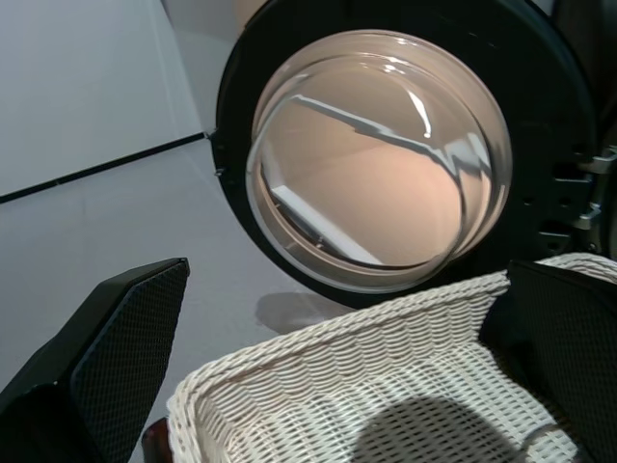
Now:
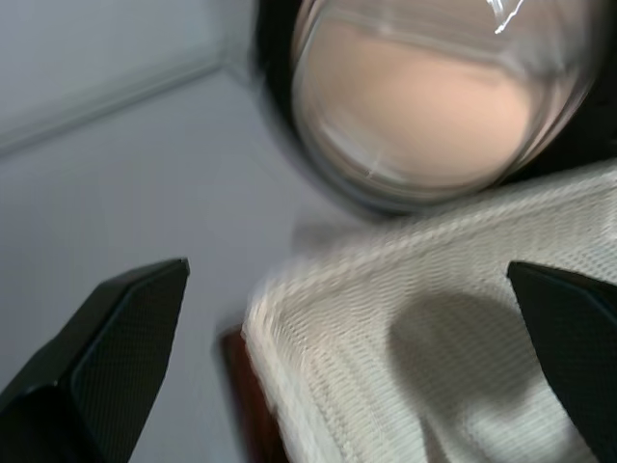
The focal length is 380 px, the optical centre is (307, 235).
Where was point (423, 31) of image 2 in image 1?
[365, 131]
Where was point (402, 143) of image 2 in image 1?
[352, 225]
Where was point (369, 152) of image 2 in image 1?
[322, 232]
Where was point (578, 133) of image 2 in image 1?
[510, 225]
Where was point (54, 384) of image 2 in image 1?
on the gripper
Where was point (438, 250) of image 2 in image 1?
[371, 331]
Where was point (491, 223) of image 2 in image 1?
[423, 307]
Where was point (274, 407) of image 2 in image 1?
out of view
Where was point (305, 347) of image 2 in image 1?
[234, 425]
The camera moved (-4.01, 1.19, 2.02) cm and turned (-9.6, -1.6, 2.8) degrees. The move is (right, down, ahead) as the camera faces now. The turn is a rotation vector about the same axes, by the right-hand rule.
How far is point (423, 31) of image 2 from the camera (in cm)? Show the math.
Same point in image 1: (365, 131)
Lens distortion: small
With the camera's turn undone = (365, 131) rotated by (9.6, 1.6, -2.8) degrees = (373, 55)
Shift in x = 373 - 423 = -50 px
Pixels from centre = 373 - 307 = 66 px
Depth = (focal length × move right - pixels from centre × move ahead) / shift = (380 × (-4.01) - 66 × 2.02) / (-50) = (-1523.8 - 133.32) / (-50) = -1657.12 / (-50) = 33.1 cm
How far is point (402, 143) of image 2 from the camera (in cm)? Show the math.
Same point in image 1: (352, 225)
Lens distortion: small
With the camera's turn undone = (352, 225) rotated by (9.6, 1.6, -2.8) degrees = (362, 158)
Shift in x = 362 - 402 = -40 px
Pixels from centre = 362 - 307 = 55 px
Depth = (focal length × move right - pixels from centre × move ahead) / shift = (380 × (-4.01) - 55 × 2.02) / (-40) = (-1523.8 - 111.1) / (-40) = -1634.9 / (-40) = 40.9 cm
